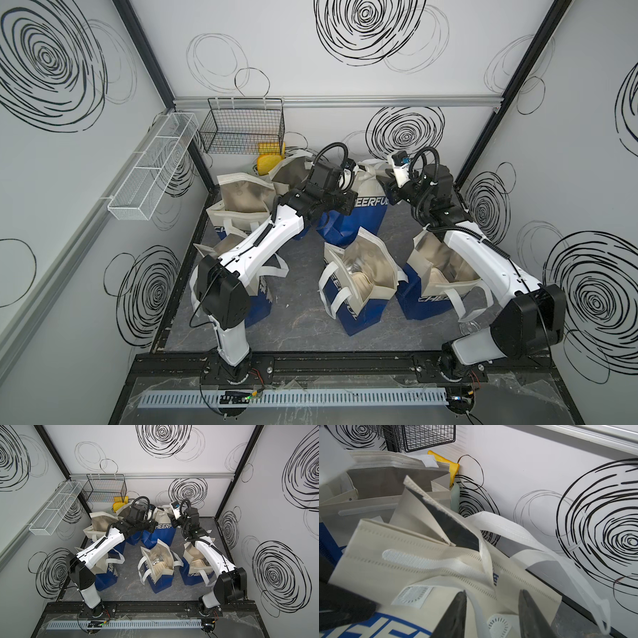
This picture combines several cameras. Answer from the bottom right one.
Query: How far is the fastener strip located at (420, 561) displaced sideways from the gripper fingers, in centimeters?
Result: 5.7 cm to the left
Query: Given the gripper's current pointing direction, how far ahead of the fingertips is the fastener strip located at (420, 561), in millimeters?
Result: 25 mm
